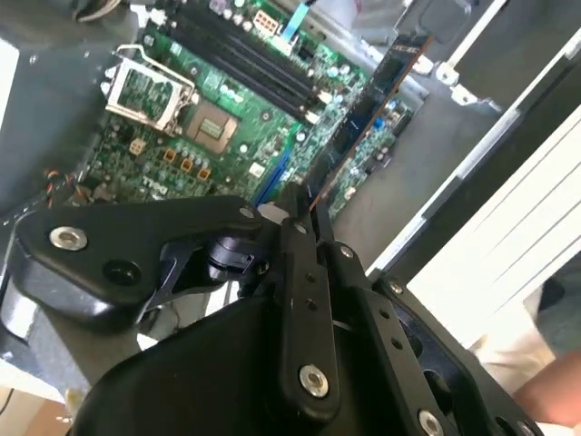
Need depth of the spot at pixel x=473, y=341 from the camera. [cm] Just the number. 50.3
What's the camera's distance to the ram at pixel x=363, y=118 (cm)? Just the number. 14.1
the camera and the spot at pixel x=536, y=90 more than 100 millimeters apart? Yes.
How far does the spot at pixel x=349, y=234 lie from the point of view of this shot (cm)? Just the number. 35.0
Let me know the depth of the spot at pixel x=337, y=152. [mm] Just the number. 148
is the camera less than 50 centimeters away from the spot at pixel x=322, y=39 Yes.
